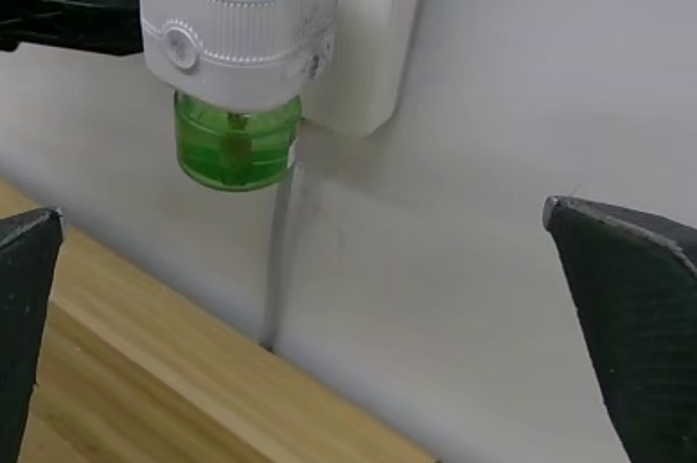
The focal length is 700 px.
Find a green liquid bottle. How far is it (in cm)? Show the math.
Location: (234, 153)
Endpoints: (178, 140), (292, 147)
Span in the image = sqrt((292 - 178)^2 + (147 - 140)^2) = 114 px
Real span ≈ 3.9 cm
Depth = focal length * real span / span in the image = 700 * 3.9 / 114 = 23.9 cm
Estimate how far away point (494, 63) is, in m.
0.255
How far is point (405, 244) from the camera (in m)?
0.322
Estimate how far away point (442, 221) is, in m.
0.301
